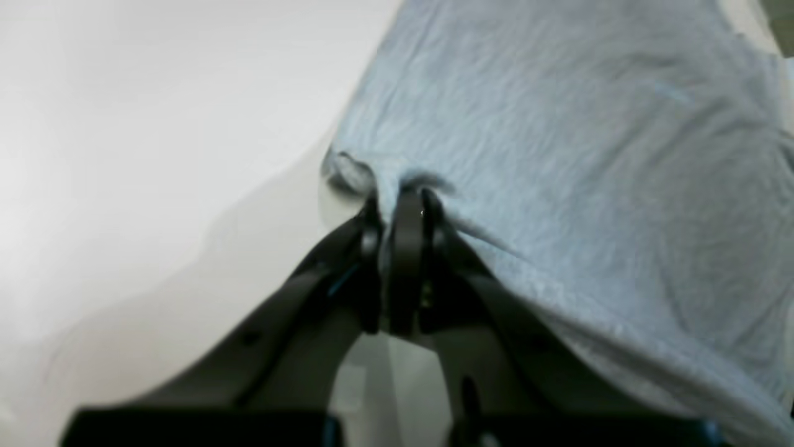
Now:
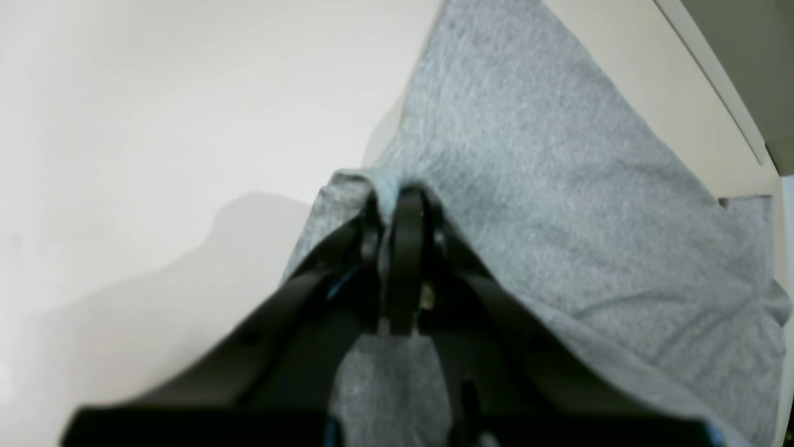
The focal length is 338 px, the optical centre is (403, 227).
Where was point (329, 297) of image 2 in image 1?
on the gripper
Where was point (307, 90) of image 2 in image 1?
out of view
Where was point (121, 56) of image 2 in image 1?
out of view
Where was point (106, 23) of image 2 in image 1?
out of view
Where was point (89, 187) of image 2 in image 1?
out of view
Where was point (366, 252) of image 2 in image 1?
on the gripper
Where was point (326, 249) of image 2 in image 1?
on the gripper
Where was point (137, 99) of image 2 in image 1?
out of view
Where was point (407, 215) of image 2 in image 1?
on the gripper
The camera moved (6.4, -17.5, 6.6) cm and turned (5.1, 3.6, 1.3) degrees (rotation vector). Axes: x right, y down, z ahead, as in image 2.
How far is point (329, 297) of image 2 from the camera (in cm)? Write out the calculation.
In image 1: it moves with the camera, so can't triangulate
Estimated depth ≈ 7.8 cm
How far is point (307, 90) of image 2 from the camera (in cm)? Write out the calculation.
In image 1: out of view, so can't triangulate
Estimated depth ≈ 15.6 cm
